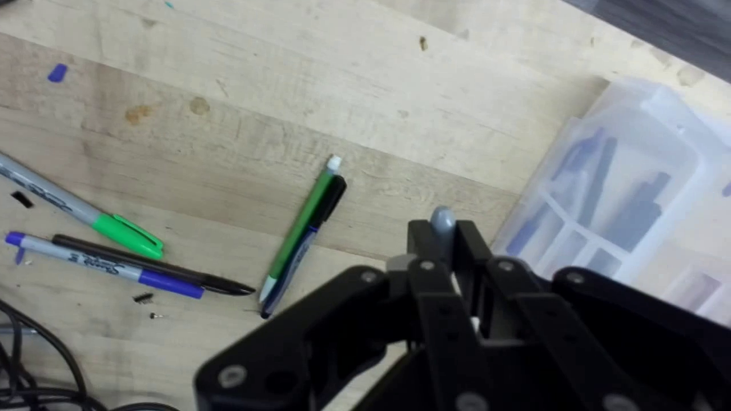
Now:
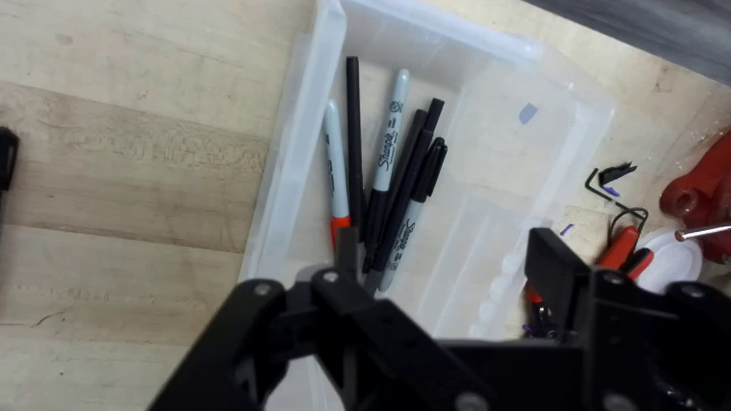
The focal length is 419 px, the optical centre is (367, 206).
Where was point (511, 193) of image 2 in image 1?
[693, 250]
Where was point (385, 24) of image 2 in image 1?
[661, 123]
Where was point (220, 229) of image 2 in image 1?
hidden
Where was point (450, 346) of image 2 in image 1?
on the gripper
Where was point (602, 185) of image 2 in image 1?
out of view
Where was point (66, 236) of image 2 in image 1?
[349, 257]
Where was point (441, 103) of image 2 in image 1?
[666, 176]
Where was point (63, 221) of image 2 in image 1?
[351, 245]
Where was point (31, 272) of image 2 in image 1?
[315, 281]
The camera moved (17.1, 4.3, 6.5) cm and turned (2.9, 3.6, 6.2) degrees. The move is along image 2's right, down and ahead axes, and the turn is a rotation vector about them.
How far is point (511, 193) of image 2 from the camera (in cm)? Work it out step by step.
Match in image 1: (693, 250)
Lens distortion: small
With the camera's turn undone = (693, 250) rotated by (-2.9, -3.6, -6.2) degrees = (658, 236)
Disparity in x = 658 - 511 = 147 px
Pixels from centre = 658 - 367 = 291 px
Depth = (focal length * move right - pixels from centre * move ahead) / disparity = (419 * 17.1 - 291 * 6.5) / 147 = (7164.9 - 1891.5) / 147 = 5273.4 / 147 = 35.9 cm
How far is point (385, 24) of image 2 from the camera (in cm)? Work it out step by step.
Match in image 1: (661, 123)
Lens distortion: small
With the camera's turn undone = (661, 123) rotated by (-2.9, -3.6, -6.2) degrees = (612, 119)
Disparity in x = 612 - 385 = 227 px
Pixels from centre = 612 - 367 = 245 px
Depth = (focal length * move right - pixels from centre * move ahead) / disparity = (419 * 17.1 - 245 * 6.5) / 227 = (7164.9 - 1592.5) / 227 = 5572.4 / 227 = 24.5 cm
